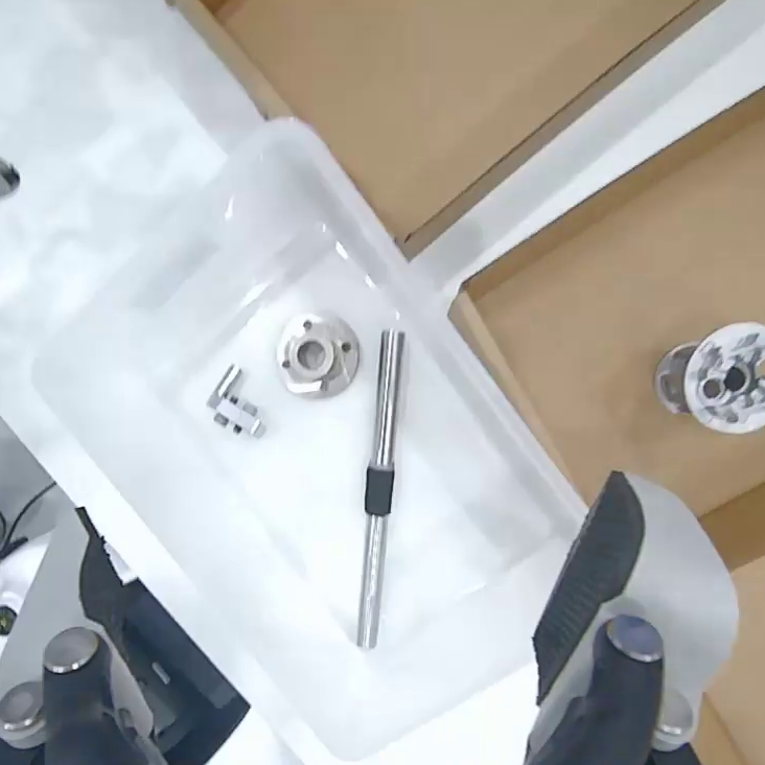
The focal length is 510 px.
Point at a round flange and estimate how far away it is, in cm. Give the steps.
Location: (317, 348)
Opposite edges: (318, 315), (318, 397)
Size in pixels = 397 - 315 = 82 px
Physical size ~ 5.6 cm
Depth = focal length * physical size / size in pixels = 510 * 5.6 / 82 = 34.8 cm
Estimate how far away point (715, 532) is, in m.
0.305
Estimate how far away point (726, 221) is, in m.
0.298
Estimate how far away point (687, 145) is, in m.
0.268
